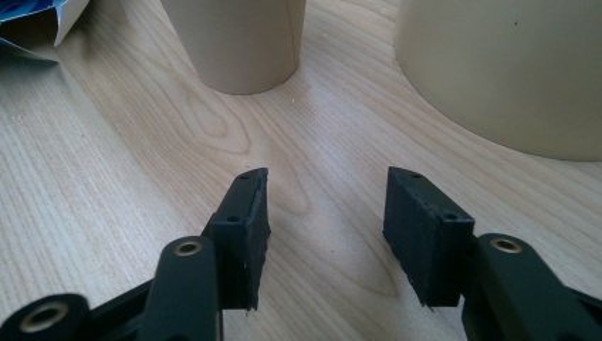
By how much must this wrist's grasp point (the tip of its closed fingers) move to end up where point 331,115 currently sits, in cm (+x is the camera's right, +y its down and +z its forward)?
(0.5, -3.1, 2.5)

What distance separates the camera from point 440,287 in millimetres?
70

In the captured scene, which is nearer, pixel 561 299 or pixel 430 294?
pixel 561 299

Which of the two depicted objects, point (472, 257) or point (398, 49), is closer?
point (472, 257)

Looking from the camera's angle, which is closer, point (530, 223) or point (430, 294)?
point (430, 294)

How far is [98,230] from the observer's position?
0.109 m

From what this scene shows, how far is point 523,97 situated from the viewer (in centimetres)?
11.0

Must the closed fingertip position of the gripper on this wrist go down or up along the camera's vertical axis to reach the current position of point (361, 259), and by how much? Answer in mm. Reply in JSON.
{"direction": "down", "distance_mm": 23}

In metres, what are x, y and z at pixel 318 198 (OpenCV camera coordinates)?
(0.007, 0.010, 0.116)

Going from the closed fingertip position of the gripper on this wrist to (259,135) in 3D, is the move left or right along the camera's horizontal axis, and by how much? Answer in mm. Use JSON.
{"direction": "left", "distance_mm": 26}

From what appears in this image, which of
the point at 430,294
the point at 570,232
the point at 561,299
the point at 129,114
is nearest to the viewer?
the point at 561,299

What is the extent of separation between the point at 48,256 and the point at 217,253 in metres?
0.078

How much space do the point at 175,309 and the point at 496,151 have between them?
0.431ft

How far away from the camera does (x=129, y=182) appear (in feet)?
0.392

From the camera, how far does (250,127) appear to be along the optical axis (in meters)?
0.134

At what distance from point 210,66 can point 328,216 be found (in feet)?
0.265

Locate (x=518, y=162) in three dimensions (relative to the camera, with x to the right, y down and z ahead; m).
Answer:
(0.089, -0.003, 0.124)

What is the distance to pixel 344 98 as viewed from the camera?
0.470 feet

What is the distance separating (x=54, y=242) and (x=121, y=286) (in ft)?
0.105

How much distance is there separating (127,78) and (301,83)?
8.6 centimetres

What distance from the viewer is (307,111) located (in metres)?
0.139

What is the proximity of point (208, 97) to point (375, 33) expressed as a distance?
97 millimetres

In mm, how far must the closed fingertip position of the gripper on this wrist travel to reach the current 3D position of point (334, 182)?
9

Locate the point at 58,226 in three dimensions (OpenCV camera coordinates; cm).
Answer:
(-8.7, 2.0, 11.0)

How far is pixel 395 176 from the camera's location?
3.36 inches

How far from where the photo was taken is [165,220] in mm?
111

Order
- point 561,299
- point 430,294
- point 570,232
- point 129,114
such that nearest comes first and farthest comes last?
point 561,299 → point 430,294 → point 570,232 → point 129,114
